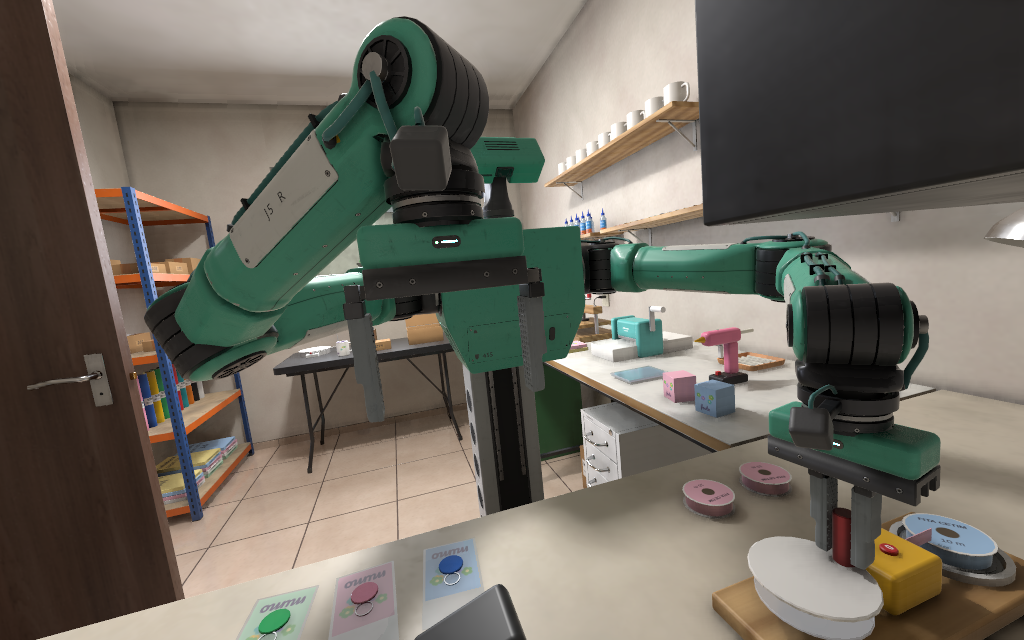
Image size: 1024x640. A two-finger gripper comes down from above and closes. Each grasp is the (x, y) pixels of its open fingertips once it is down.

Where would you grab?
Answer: [[676, 497], [742, 506]]

